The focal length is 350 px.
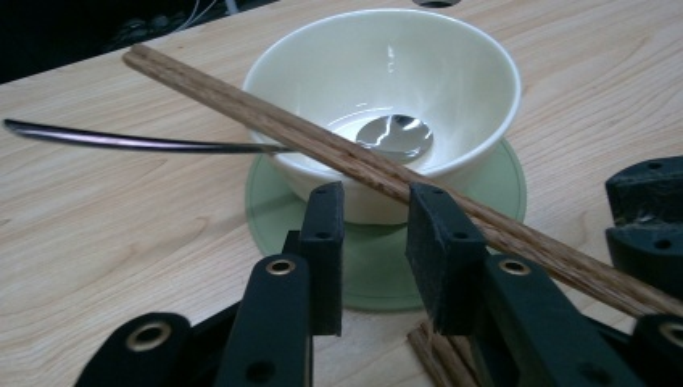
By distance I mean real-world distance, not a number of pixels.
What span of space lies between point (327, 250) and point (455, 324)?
33mm

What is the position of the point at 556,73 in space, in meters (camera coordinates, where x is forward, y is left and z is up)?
(0.327, -0.202, 0.113)

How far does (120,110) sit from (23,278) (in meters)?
0.159

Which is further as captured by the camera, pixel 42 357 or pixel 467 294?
pixel 42 357

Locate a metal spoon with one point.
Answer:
(395, 136)

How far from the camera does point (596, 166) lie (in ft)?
0.825

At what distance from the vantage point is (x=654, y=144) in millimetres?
261

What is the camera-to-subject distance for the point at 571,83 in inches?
12.48

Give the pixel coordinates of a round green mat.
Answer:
(266, 194)

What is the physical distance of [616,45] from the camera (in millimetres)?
354

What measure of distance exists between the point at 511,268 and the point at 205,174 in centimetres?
23.1

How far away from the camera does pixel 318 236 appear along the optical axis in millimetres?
80

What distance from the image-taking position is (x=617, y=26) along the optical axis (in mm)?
381

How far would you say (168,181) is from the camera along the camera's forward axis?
0.245m

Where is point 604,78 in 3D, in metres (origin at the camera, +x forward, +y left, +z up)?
(0.319, -0.242, 0.106)

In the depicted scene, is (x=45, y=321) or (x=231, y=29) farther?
(x=231, y=29)

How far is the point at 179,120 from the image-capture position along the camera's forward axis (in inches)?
11.87

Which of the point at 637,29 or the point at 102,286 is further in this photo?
the point at 637,29

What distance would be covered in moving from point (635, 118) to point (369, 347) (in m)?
0.283
